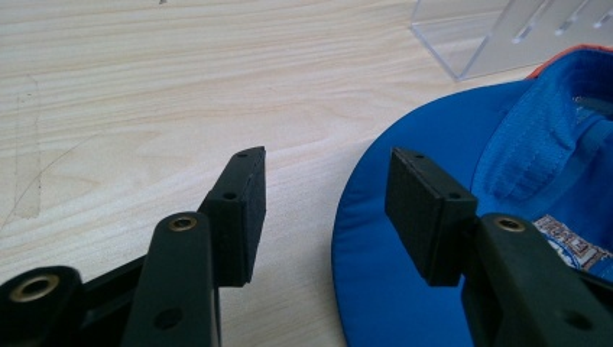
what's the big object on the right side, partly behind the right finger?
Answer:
It's a blue fabric cap with a curved brim.
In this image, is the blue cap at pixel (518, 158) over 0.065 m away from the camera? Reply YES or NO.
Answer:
YES.
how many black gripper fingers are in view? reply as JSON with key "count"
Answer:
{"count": 2}
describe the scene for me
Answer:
A blue fabric cap lies on a light wood-grain tabletop, running off the right side of the view. A clear plastic piece with slots stands at the top right, and a black two-finger gripper reaches in from the bottom. The left part of the table is mostly empty.
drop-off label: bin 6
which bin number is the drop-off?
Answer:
The drop-off is bin 6.
